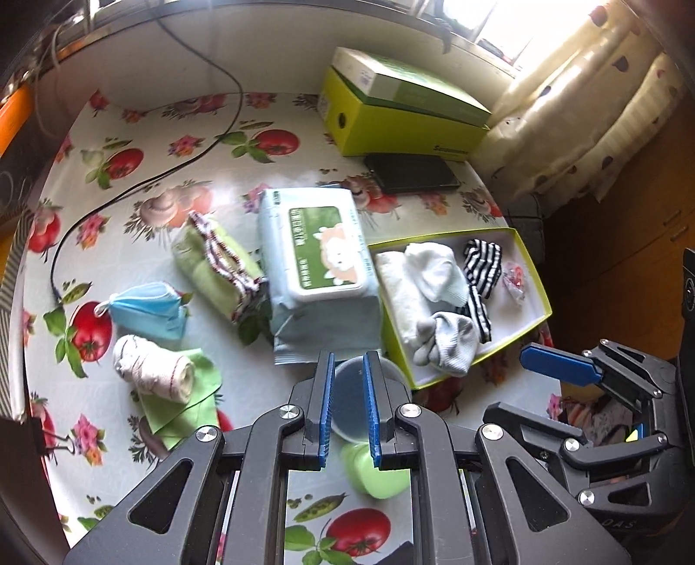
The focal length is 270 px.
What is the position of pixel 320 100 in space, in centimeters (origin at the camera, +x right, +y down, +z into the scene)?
(-4.3, -33.3, 37.7)

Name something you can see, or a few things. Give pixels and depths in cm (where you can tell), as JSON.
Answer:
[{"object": "black cable", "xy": [143, 183]}, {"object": "blue face mask", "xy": [148, 309], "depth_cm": 19.4}, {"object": "shallow yellow-green box", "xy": [537, 278], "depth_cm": 34.5}, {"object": "green carton", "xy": [400, 117], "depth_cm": 31.7}, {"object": "black wallet", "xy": [411, 178], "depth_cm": 37.1}, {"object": "grey-white sock", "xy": [452, 346], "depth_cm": 22.4}]

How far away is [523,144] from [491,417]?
530 mm

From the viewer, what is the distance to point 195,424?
186 mm

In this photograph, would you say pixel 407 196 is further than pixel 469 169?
No

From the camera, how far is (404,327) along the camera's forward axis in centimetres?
25.9

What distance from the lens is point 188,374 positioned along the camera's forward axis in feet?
0.643

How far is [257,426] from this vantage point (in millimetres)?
71

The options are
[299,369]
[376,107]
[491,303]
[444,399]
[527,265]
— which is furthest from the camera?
[527,265]

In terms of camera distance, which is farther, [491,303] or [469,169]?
[469,169]

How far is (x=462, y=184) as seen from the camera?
0.426m

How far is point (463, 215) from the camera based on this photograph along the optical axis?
39.0 cm

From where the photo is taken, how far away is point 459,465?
65mm

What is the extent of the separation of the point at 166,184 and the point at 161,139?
11.6 cm

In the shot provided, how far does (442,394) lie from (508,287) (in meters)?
0.182

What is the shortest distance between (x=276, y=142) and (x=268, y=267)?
0.778 ft

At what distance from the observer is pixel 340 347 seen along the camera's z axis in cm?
22.8

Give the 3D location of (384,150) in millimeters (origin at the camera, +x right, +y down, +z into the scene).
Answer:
(60, -222, 376)
